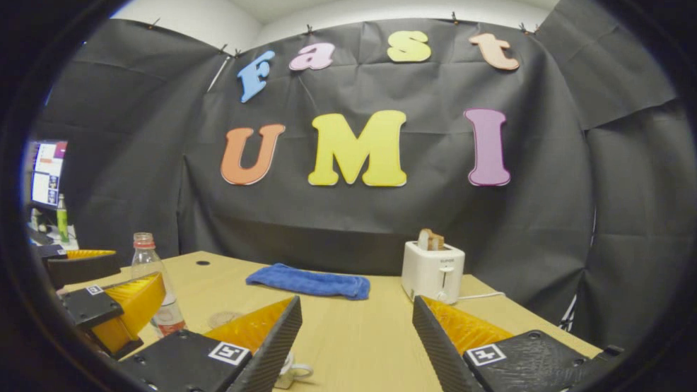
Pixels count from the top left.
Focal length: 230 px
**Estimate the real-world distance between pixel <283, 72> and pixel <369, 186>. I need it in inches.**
Approx. 30.1 inches.

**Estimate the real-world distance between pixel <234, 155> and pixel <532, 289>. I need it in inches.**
Approx. 51.3 inches.

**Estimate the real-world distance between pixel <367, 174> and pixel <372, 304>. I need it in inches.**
Approx. 17.6 inches.

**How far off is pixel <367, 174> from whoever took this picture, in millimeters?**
Approx. 729 millimeters.

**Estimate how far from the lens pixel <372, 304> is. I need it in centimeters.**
Approx. 49.6 centimeters.

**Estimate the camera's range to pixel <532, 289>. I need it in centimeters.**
Approx. 50.8 centimeters.

